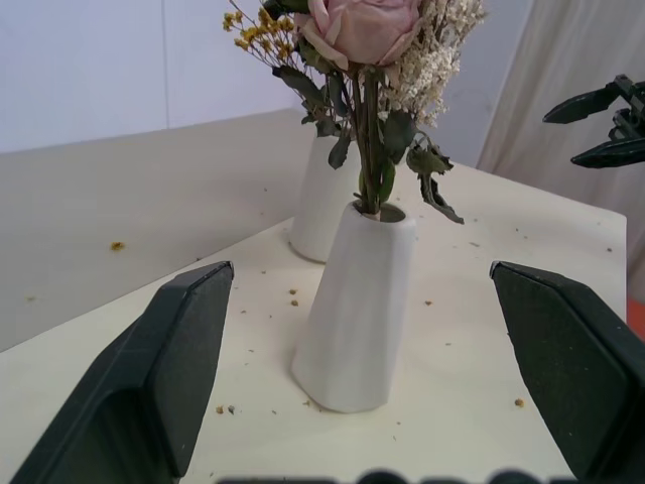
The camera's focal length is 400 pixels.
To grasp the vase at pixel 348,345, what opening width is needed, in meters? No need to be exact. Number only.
0.06

